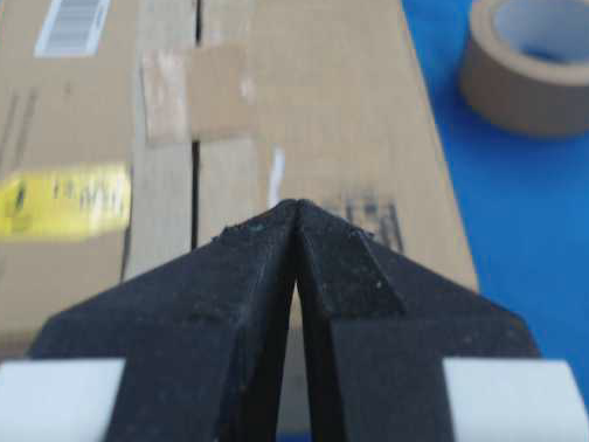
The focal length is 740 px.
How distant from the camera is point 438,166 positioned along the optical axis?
0.968 ft

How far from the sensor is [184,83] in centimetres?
32.3

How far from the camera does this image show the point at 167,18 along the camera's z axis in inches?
13.96

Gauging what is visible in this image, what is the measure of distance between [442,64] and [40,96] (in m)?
0.29

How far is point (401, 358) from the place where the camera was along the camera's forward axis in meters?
0.07

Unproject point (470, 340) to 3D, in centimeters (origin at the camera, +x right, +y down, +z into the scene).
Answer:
(1.7, 1.1, 7.1)

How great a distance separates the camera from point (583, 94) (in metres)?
0.43

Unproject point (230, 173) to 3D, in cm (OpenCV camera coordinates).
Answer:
(-2.5, -1.8, 28.8)

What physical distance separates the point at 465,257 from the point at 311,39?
0.448 feet

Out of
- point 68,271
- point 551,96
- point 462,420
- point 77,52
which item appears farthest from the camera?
point 551,96

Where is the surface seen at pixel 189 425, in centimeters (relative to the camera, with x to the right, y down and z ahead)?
(-0.9, 1.7, 6.1)

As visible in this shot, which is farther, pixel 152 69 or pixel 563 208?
pixel 563 208

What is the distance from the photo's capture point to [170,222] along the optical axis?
0.27m

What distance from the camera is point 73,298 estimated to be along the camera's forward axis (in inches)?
9.88

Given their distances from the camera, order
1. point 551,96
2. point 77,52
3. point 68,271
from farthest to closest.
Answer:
point 551,96 > point 77,52 > point 68,271

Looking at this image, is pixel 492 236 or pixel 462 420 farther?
pixel 492 236

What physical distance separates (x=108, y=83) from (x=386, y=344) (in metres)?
0.28

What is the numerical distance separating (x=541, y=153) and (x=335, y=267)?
0.39 m

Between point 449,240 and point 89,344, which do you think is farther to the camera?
point 449,240

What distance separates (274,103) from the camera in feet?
1.03

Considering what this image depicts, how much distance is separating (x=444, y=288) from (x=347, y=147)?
21.2cm

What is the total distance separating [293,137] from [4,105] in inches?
4.91

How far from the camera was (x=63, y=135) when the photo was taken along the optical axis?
0.30 m
